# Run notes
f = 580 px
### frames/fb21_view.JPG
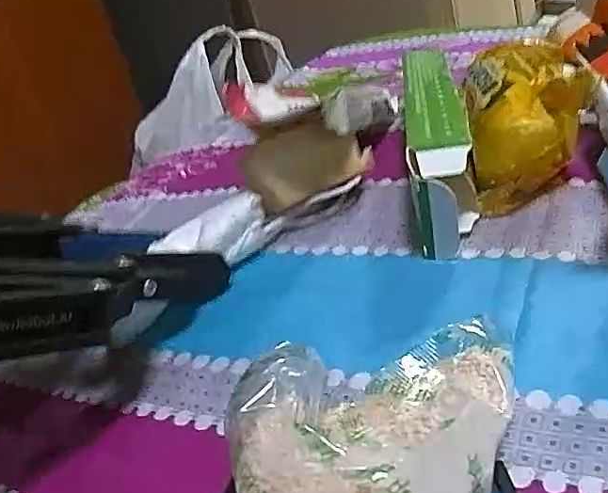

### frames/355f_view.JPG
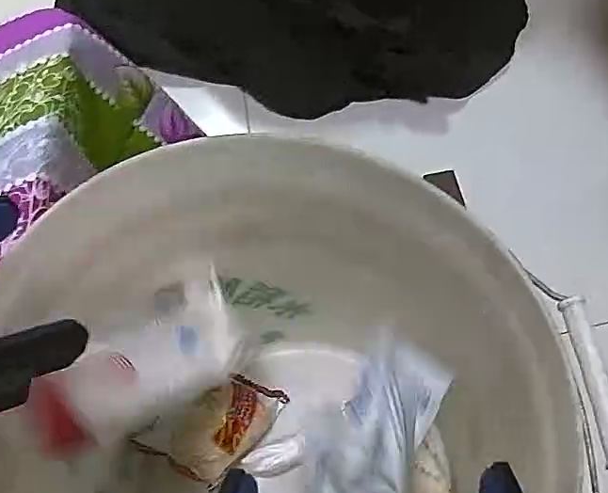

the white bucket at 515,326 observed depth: 0.199 metres
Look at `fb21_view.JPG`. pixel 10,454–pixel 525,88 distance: 0.251 metres
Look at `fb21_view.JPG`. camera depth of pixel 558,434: 0.131 metres
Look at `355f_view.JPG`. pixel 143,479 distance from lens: 0.341 metres
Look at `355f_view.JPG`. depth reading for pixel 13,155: 0.333 metres
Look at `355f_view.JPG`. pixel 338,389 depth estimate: 0.380 metres
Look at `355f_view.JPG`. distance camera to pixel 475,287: 0.214 metres
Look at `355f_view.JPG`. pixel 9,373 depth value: 0.135 metres
